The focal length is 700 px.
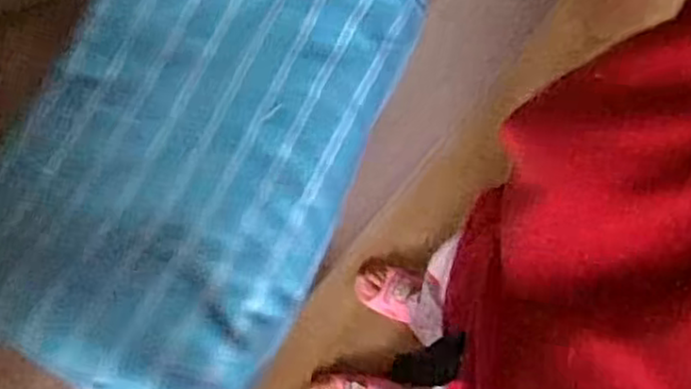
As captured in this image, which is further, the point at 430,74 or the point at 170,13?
the point at 430,74

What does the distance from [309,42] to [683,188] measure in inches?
12.85

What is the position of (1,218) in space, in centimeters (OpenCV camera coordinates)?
(-26.3, 2.0, 51.2)

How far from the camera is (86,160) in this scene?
53.2 centimetres

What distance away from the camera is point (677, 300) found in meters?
0.264

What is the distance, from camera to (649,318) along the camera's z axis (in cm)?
27.3

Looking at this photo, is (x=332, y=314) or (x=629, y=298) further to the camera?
(x=332, y=314)

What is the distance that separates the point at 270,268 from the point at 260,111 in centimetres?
12.1

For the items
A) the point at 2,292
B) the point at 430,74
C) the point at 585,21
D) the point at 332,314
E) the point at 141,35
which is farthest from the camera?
the point at 332,314

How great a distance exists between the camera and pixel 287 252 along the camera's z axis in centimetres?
51.8

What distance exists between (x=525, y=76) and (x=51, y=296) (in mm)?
517

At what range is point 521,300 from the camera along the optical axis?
353 millimetres

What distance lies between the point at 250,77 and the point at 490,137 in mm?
353

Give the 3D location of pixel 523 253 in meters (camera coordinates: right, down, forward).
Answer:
(0.084, 0.027, 0.363)

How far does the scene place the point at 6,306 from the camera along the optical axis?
49.2 centimetres

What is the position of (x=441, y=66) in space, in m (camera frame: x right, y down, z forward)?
(0.101, -0.138, 0.767)

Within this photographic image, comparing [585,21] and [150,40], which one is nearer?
[150,40]

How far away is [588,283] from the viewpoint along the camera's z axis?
0.309 meters

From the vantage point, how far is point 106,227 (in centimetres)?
51.7

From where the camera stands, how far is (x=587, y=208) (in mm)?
321

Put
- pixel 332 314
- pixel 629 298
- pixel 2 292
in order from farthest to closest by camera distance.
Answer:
pixel 332 314 > pixel 2 292 > pixel 629 298

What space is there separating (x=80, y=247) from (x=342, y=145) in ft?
0.691

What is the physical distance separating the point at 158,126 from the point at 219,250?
11.3 cm
